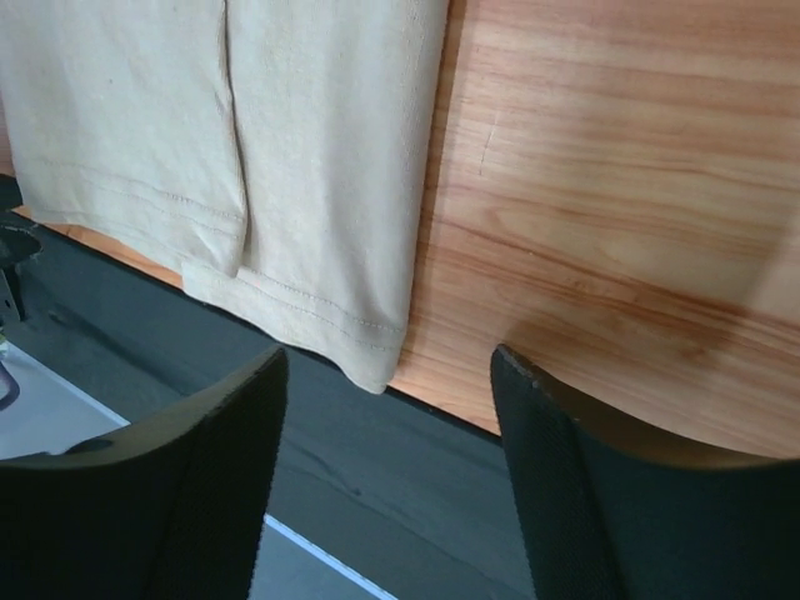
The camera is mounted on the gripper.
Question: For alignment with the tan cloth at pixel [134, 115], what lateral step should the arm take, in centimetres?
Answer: 10.4 centimetres to the left

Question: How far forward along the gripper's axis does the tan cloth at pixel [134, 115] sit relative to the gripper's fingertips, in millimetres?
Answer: Roughly 100 millimetres

